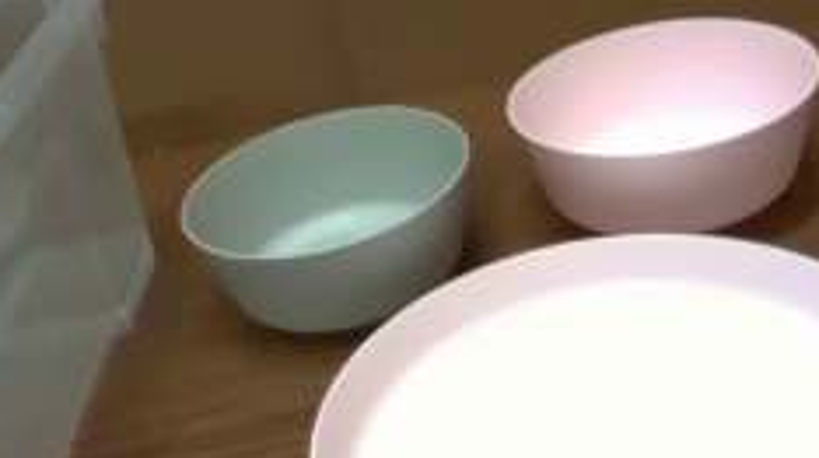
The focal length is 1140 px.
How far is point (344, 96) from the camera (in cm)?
63.5
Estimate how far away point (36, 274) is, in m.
0.385
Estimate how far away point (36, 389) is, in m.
0.383
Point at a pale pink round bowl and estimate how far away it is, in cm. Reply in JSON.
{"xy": [656, 113], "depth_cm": 50.0}
